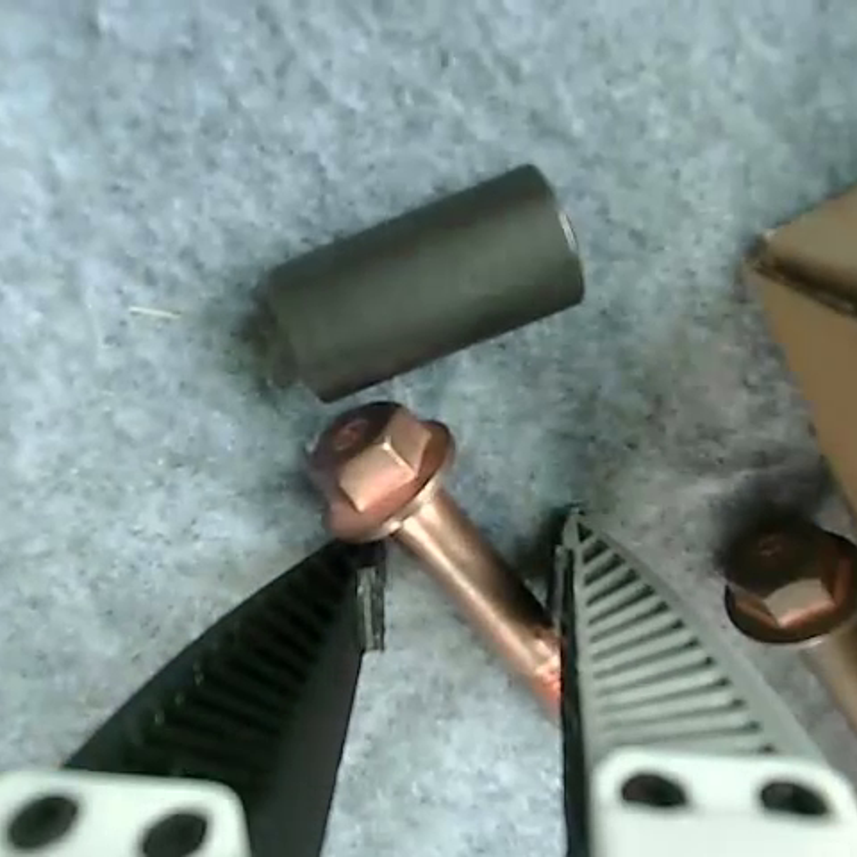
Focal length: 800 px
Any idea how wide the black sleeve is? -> about 0.7 inches
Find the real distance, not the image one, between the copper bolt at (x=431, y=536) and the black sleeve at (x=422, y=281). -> about 1.5 inches
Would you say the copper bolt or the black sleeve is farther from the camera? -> the copper bolt
